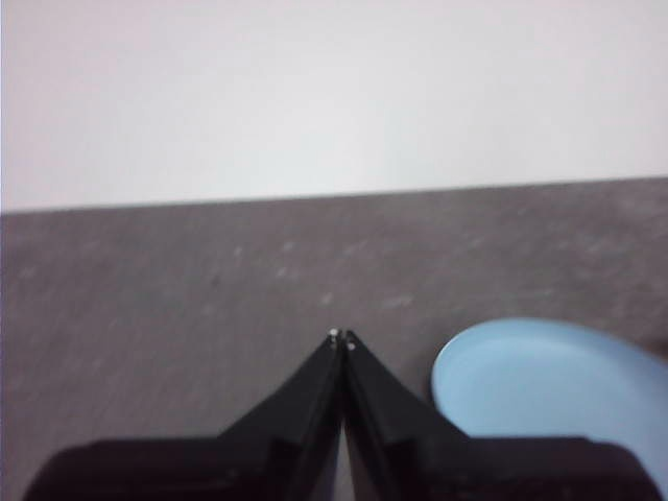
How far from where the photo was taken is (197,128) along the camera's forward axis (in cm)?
72.5

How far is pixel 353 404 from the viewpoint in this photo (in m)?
0.10

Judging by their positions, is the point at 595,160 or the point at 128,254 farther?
the point at 595,160

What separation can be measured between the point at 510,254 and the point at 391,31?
37.9cm

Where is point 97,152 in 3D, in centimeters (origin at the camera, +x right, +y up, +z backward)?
(-36.3, 14.7, -70.9)

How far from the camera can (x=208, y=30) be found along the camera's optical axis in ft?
2.20

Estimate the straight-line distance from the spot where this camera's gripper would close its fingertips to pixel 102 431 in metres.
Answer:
0.29

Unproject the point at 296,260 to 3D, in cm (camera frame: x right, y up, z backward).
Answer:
(-5.7, -1.2, -59.6)

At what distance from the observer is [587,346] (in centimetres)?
42.7

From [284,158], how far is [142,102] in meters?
0.22

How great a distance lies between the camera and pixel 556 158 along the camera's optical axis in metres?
0.89

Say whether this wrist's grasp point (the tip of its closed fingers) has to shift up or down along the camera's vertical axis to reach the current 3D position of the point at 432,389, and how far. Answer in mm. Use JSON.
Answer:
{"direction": "down", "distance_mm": 78}

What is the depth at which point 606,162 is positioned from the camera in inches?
36.06

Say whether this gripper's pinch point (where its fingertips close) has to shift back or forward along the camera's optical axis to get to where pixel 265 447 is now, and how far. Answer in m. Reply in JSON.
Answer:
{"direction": "back", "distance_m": 0.076}

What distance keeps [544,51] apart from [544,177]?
0.747 feet

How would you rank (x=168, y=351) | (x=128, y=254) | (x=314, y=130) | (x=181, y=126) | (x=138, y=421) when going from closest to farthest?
(x=138, y=421) < (x=168, y=351) < (x=128, y=254) < (x=181, y=126) < (x=314, y=130)

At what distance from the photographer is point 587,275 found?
583 mm

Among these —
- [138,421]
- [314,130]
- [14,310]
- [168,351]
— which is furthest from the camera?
[314,130]

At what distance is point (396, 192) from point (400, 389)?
2.485 ft

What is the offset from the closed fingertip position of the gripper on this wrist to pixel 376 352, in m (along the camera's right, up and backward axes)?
(0.032, -0.066, -0.304)

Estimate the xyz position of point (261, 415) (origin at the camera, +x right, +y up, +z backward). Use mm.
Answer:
(-15, -30, -86)

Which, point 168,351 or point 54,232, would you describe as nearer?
point 168,351

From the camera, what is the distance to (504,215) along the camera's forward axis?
752mm

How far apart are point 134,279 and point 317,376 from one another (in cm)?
49.9

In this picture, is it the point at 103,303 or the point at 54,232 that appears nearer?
the point at 103,303

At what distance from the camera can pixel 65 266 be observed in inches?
22.24

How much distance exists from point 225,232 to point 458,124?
0.43m
